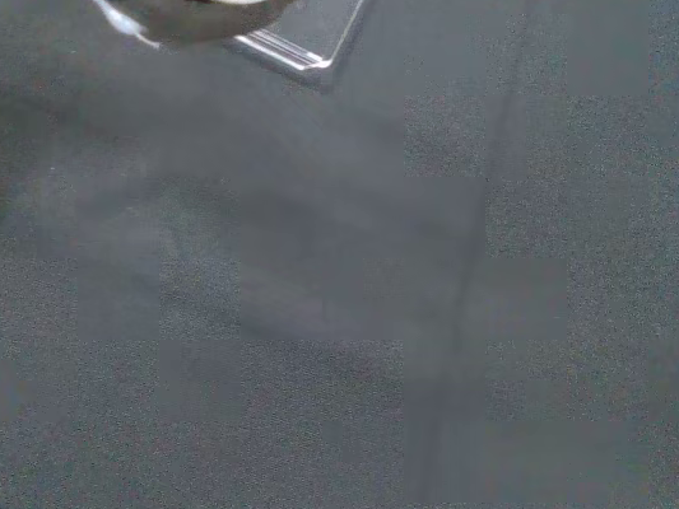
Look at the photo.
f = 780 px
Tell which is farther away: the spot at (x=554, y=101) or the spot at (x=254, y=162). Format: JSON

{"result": "spot at (x=554, y=101)"}

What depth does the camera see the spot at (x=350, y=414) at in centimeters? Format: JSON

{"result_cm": 30.9}

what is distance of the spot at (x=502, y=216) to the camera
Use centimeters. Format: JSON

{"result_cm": 37.1}

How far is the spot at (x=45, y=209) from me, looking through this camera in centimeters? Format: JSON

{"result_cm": 30.9}

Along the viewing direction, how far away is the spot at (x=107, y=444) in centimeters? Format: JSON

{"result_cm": 27.8}

